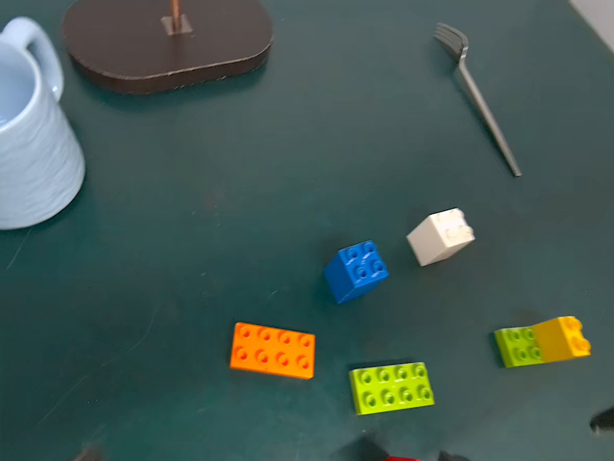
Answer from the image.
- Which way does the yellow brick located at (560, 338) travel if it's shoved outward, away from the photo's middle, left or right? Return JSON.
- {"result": "right"}
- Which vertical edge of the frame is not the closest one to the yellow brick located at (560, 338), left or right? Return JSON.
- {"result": "left"}
